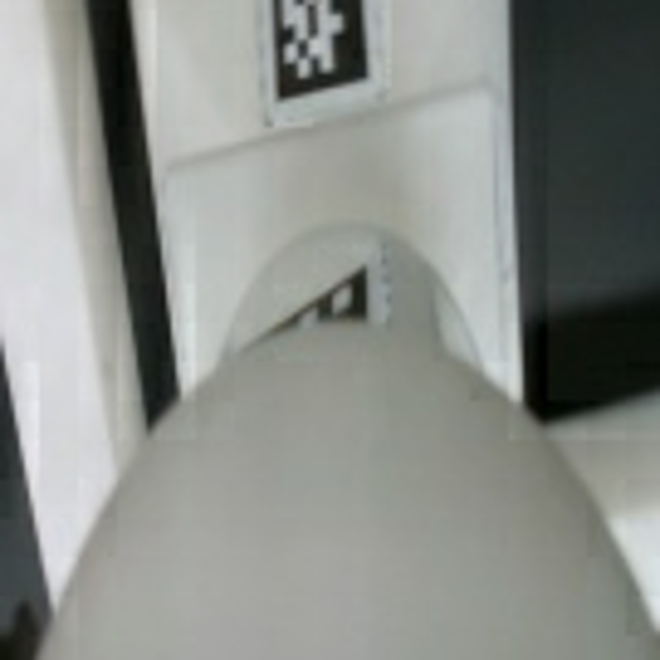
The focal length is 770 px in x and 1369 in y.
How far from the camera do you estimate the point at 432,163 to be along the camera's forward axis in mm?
128

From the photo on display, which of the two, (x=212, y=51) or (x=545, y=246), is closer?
(x=212, y=51)

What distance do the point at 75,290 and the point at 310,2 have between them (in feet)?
0.205

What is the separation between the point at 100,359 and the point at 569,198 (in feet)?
0.382

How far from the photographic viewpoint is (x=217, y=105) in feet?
0.557

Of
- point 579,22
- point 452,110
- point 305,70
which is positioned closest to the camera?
point 452,110

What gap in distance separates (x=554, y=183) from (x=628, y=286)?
0.083 ft

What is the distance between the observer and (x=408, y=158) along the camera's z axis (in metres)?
0.128

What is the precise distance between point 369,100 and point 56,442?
0.273 ft

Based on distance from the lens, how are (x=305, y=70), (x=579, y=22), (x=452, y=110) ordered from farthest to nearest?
(x=579, y=22)
(x=305, y=70)
(x=452, y=110)

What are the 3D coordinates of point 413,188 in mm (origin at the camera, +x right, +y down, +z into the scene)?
(14, -13, 129)

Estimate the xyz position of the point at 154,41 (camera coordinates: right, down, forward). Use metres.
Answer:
(-0.040, -0.037, 0.172)

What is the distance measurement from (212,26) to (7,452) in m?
0.091

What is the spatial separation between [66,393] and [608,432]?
0.443ft

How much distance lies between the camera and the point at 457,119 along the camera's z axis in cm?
12.6

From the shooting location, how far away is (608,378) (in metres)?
0.208

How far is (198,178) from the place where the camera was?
12.9 centimetres

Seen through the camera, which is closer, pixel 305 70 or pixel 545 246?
pixel 305 70

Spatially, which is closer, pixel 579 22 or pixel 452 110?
pixel 452 110

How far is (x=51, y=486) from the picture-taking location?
0.581ft

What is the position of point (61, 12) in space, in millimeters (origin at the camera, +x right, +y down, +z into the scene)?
(-57, -38, 159)

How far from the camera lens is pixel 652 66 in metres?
0.191

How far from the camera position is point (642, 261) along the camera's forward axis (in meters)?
0.201
